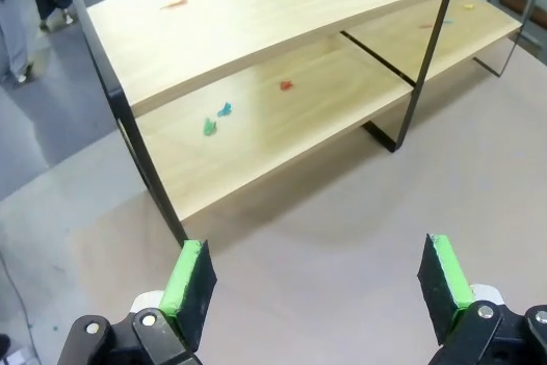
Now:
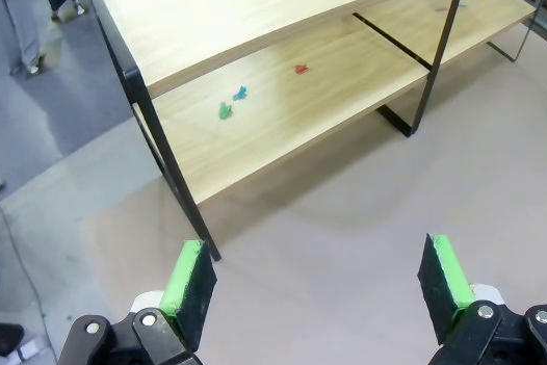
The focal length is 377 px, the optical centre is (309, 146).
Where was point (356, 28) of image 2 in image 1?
[341, 45]
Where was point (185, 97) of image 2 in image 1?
[171, 112]
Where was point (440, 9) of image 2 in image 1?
[425, 26]
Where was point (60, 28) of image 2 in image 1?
[49, 37]
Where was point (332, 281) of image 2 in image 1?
[316, 296]
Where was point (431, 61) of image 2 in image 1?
[415, 78]
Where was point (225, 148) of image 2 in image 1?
[209, 164]
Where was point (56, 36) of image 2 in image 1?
[44, 45]
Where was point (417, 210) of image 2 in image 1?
[401, 226]
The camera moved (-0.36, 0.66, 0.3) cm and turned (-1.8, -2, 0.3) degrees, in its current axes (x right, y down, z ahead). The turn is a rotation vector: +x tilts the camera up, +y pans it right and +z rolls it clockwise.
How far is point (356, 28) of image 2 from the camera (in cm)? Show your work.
Match in image 1: (341, 45)
Lens distortion: small
Without the rotation = (341, 45) rotated by (1.8, 2, -0.3) degrees = (354, 32)
Parallax in y = 32 - 28 = 4 px, too small to triangulate
Estimated depth: about 61.9 cm
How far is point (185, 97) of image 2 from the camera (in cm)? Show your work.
Match in image 1: (171, 112)
Lens distortion: too large to triangulate
Estimated depth: about 51.1 cm
